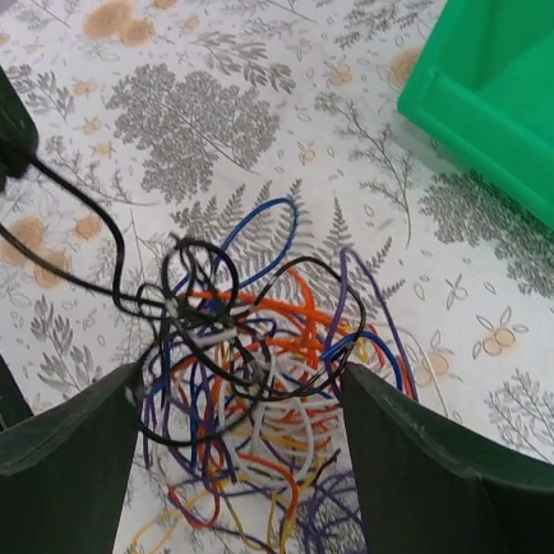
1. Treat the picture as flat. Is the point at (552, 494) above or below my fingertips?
below
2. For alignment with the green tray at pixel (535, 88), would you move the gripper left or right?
right
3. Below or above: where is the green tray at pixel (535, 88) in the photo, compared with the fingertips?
above
